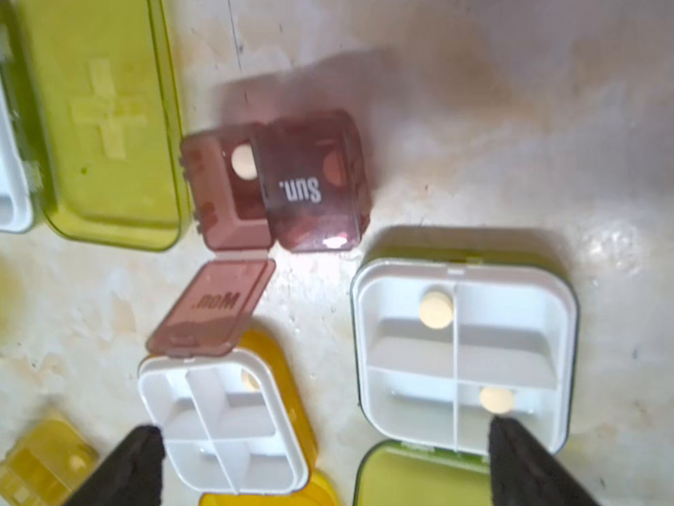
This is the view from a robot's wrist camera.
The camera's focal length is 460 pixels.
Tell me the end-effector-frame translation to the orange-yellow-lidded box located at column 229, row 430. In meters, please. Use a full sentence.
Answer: In the end effector's own frame, reaching the orange-yellow-lidded box located at column 229, row 430 takes a move of 0.039 meters to the left, 0.077 meters down and 0.068 meters forward.
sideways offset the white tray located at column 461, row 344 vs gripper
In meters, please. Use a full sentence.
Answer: I need to move sideways to line up with the white tray located at column 461, row 344, and the move is 0.046 meters to the right.
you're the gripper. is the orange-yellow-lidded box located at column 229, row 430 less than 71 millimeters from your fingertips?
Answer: no
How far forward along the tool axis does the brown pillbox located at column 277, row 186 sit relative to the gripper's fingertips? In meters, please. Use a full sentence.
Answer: The axial distance from the jaws to the brown pillbox located at column 277, row 186 is 0.066 meters.
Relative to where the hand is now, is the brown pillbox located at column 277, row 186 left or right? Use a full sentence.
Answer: Measured against the claw, the brown pillbox located at column 277, row 186 lies left.
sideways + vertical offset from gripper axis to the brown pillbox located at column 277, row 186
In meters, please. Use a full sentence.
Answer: To line the gripper up with the brown pillbox located at column 277, row 186 in its own frame, it should move 0.014 meters to the left and 0.029 meters up.
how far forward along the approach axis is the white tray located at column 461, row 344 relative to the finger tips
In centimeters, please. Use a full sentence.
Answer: The approach depth from the fingertips to the white tray located at column 461, row 344 is about 5.2 centimeters.
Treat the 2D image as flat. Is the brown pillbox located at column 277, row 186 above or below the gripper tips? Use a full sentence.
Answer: In the 2D image, the brown pillbox located at column 277, row 186 is above the gripper tips.
